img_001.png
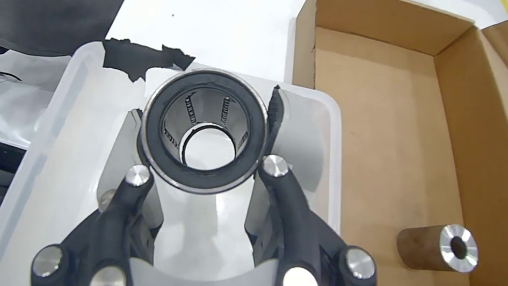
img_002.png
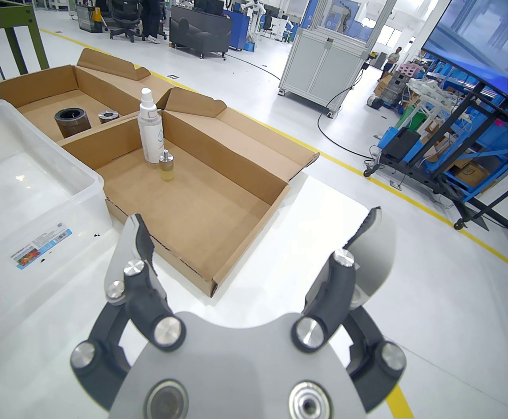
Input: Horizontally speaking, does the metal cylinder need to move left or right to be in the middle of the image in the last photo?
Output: Right.
